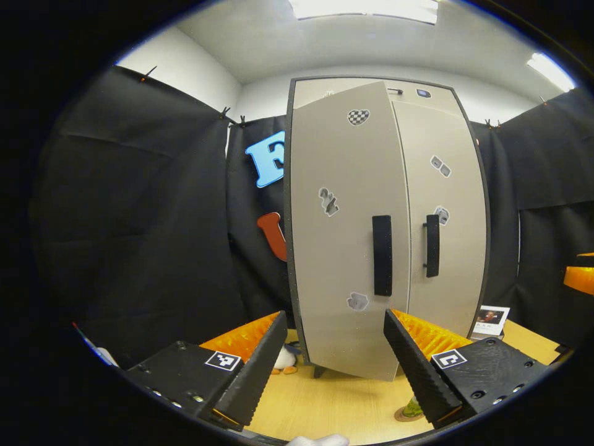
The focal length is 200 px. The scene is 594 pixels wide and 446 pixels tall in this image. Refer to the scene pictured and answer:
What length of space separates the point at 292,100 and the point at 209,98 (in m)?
1.225

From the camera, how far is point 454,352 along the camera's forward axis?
0.051 meters

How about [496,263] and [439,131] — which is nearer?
[439,131]

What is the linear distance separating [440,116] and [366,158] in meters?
0.240

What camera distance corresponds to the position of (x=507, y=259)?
2.102 ft

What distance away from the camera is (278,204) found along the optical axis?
1.072 meters

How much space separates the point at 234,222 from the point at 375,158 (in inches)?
36.88

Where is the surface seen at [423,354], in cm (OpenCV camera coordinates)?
(5.8, 7.7, 6.4)

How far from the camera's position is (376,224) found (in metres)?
0.314

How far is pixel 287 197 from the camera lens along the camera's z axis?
438 millimetres

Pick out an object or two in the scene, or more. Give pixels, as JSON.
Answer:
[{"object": "bottle", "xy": [411, 409]}]

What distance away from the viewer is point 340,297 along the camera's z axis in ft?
1.203

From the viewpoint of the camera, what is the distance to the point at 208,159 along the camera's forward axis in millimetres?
935

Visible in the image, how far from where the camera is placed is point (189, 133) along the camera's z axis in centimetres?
77.0

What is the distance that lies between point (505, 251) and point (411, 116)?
1095 mm

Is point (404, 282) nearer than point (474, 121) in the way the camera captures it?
Yes

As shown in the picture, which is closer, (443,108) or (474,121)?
(443,108)

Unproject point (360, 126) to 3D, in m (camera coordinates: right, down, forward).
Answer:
(0.111, -0.211, 0.328)
